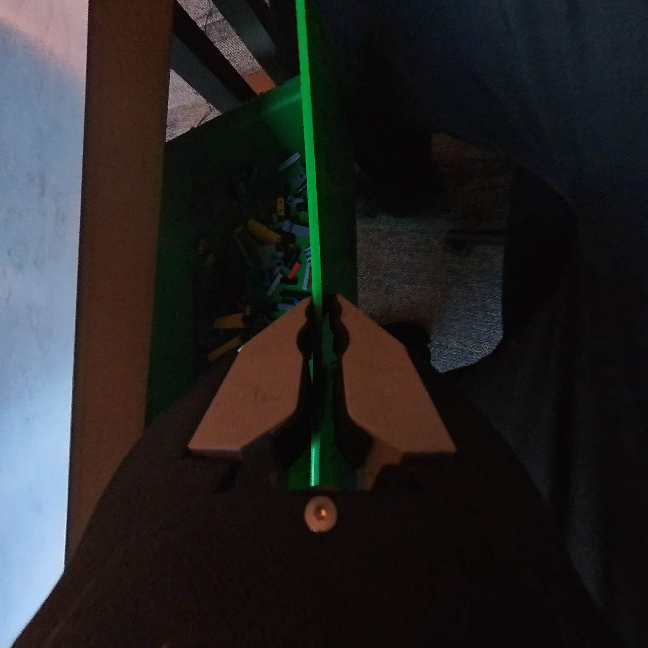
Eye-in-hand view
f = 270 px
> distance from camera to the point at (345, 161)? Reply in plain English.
The point at (345, 161) lies at roughly 6.9 inches from the camera.
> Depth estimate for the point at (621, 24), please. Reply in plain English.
Looking through the camera, the point at (621, 24) is about 4.5 inches away.
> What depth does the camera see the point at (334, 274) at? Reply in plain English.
The estimated depth of the point at (334, 274) from the camera is 5.5 inches.
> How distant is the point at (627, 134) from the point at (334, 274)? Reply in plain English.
The estimated distance from the point at (627, 134) to the point at (334, 274) is 6.2 inches.
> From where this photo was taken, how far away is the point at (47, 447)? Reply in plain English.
The scene depth at the point at (47, 447) is 4.8 inches.
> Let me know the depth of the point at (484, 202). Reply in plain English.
In this image, the depth of the point at (484, 202) is roughly 24.8 inches.
